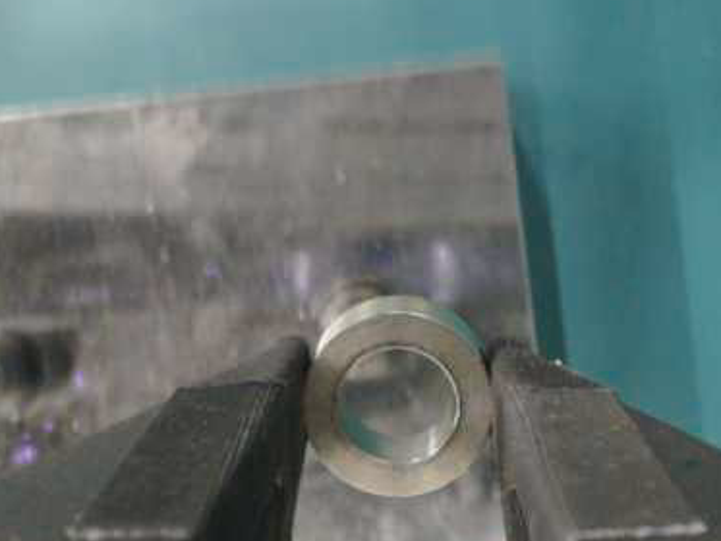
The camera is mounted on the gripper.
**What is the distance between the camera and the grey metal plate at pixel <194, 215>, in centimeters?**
25.4 centimeters

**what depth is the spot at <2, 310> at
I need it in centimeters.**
25.3 centimeters

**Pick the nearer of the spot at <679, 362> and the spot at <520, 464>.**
The spot at <520, 464>

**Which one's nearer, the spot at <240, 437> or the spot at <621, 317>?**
The spot at <240, 437>

